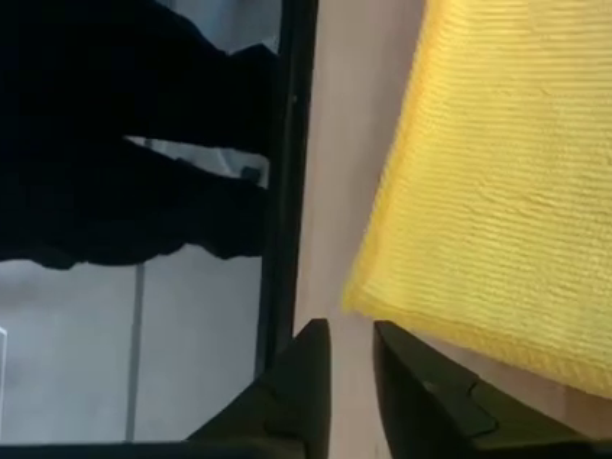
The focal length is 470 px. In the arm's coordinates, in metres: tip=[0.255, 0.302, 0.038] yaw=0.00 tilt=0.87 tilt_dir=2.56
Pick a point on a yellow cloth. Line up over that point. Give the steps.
Yellow cloth: at (572, 248)
Going straight down, the gripper lands at: (448, 332)
Error right in the picture ≈ 0.033 m
Error up in the picture ≈ 0.023 m
Picture right, in the arm's axes = (cos(yaw), sin(yaw)) = (cos(0.00), sin(0.00)) = (1.000, 0.000)
Picture up, in the arm's axes = (-sin(yaw), cos(yaw)) = (0.000, 1.000)
Move = error right × picture right + error up × picture up = 0.033 × (1.000, 0.000) + 0.023 × (0.000, 1.000) = (0.033, 0.023) m
Target = tip + move = (0.255, 0.302) + (0.033, 0.023) = (0.288, 0.325) m
Distance to move = √(0.033² + 0.023²) = 0.040 m
Lined up before moving (within 0.02 m)? 0.040 ≥ 0.02, so no
